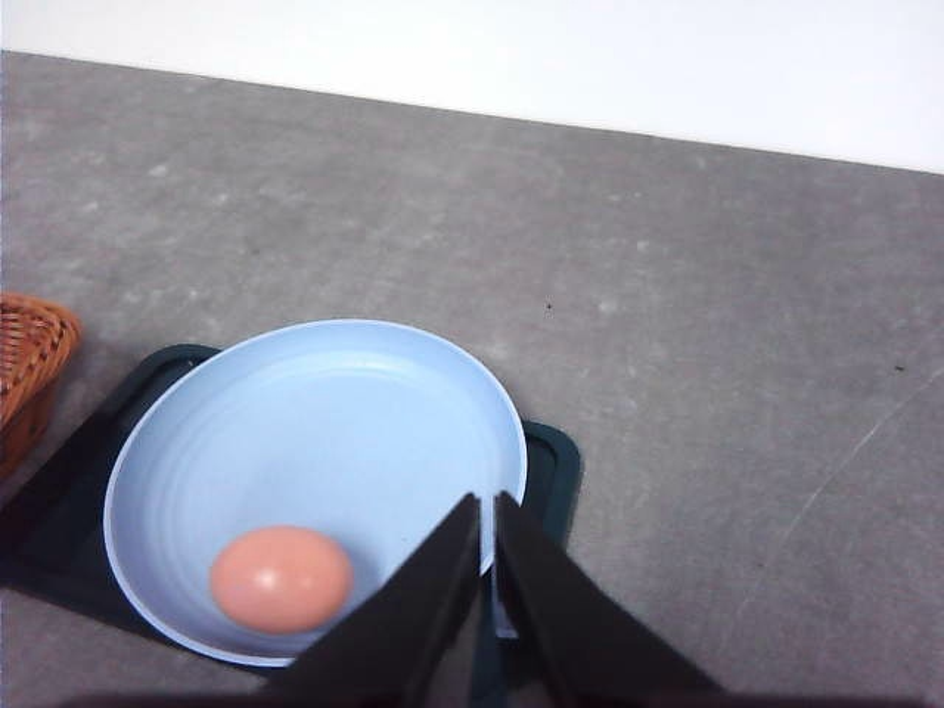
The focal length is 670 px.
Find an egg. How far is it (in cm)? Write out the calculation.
Location: (283, 578)
Edges: (210, 579), (351, 579)
Size in pixels = 351 - 210 = 141 px
Physical size: about 5.9 cm
Distance = focal length * physical size / size in pixels = 670 * 5.9 / 141 = 28.0 cm
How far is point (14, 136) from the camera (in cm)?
64.7
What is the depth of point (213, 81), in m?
0.75
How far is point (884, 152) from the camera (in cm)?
62.4
